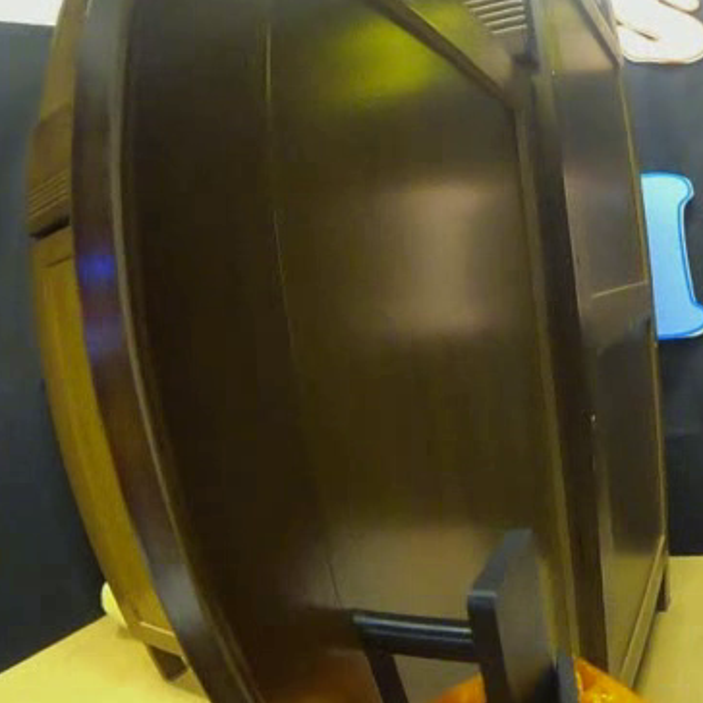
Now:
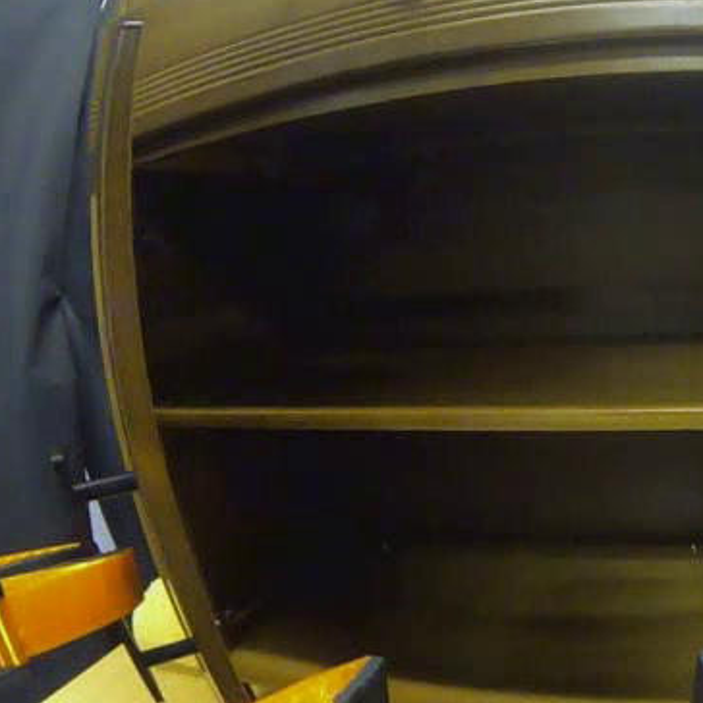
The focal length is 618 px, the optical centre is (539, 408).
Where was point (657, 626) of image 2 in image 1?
hidden
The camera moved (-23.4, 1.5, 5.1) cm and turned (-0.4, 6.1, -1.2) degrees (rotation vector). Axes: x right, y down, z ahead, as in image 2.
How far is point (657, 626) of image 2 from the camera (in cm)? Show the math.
Same point in image 1: hidden, so can't triangulate
Depth ≈ 56.0 cm
